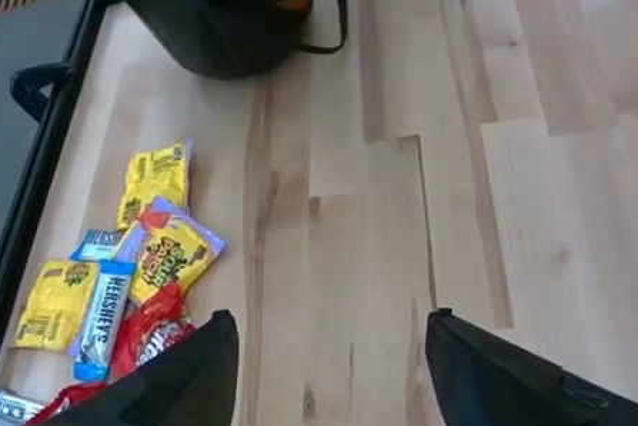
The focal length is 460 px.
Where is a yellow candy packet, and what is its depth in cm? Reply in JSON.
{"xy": [57, 302], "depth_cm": 38.2}
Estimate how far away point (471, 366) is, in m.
0.084
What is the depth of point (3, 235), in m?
0.430
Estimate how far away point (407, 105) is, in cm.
36.9
